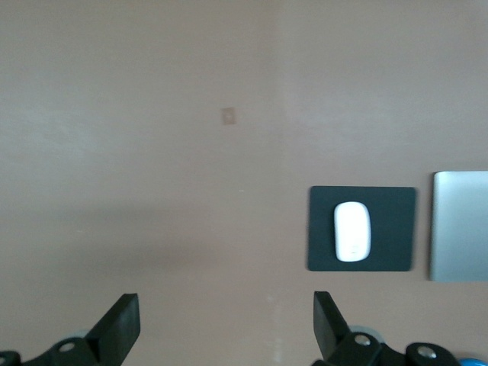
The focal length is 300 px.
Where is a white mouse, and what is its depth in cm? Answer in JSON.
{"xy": [351, 215], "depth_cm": 53.7}
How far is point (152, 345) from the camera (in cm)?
56.7
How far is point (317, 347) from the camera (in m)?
0.571
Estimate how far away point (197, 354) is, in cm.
57.0
